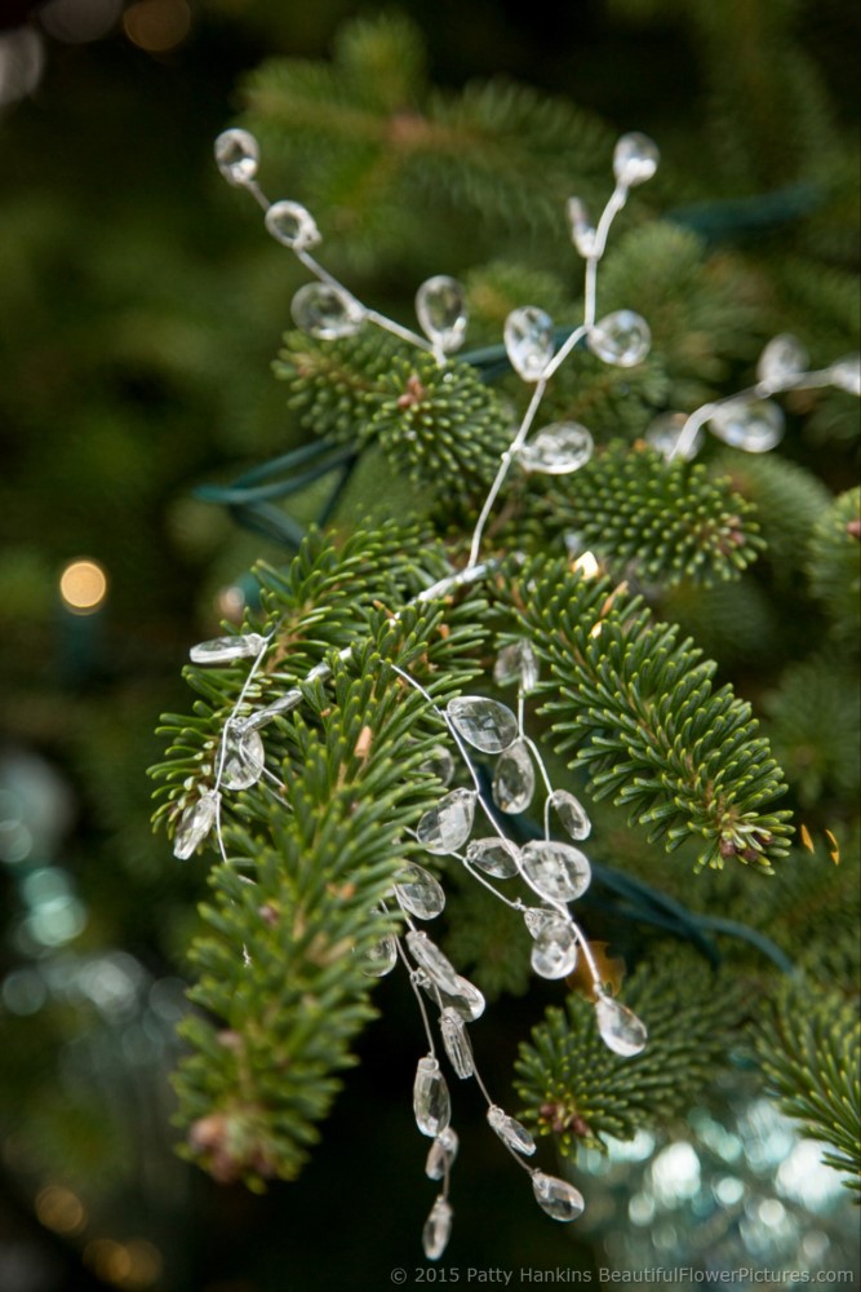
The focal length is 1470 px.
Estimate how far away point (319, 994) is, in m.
0.199
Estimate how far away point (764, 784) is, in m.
0.232
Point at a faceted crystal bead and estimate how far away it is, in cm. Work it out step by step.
Location: (430, 1097)
Edge pixels: (426, 1054), (434, 1136)
Span in the image = √((434 − 426)² + (1136 − 1054)²) = 82 px
Actual span ≈ 1.3 cm
Depth = focal length × actual span / span in the image = 1470 × 1.3 / 82 = 23.3 cm
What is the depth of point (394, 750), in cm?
22.6
